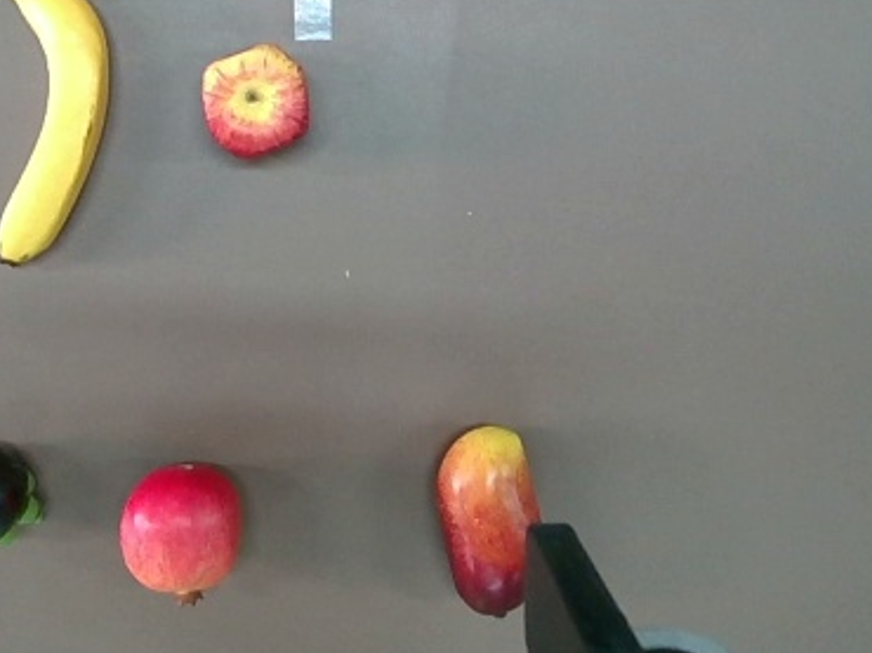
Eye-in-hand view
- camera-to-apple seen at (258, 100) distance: 53.5 centimeters
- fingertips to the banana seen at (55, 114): 43.7 centimeters
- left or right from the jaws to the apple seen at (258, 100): left
